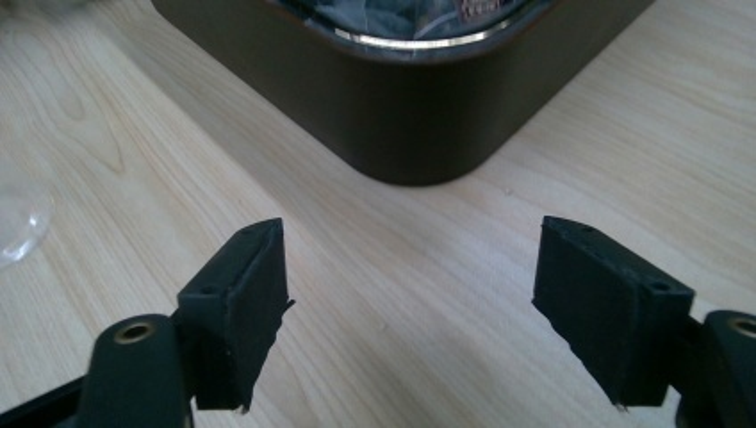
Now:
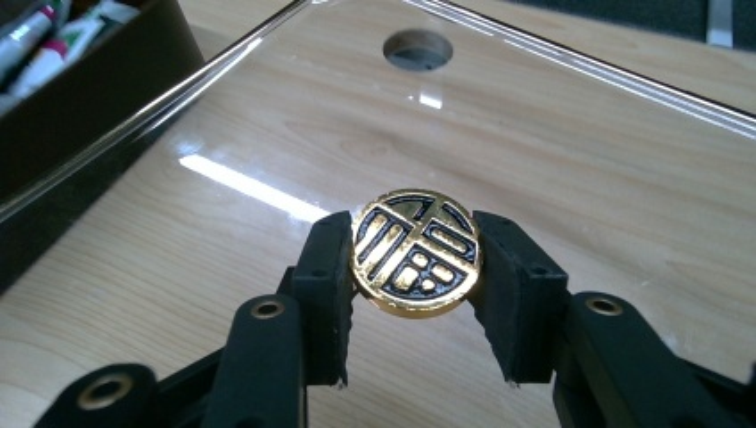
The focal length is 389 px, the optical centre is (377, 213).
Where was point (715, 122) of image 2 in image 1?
out of view
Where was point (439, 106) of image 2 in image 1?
out of view
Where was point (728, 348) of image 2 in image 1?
out of view
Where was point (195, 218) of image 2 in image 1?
[716, 105]
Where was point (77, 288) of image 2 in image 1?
[596, 143]
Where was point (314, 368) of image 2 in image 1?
on the gripper
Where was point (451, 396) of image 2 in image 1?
out of view
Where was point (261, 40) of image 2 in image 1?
out of view
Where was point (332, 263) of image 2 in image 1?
on the gripper
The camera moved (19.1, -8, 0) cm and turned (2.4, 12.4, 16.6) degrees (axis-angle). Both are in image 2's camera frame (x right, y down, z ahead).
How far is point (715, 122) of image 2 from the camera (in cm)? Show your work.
Same point in image 1: out of view, so can't triangulate
Estimated depth ≈ 23.5 cm
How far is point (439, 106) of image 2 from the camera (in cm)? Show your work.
Same point in image 1: out of view, so can't triangulate
Estimated depth ≈ 24.6 cm
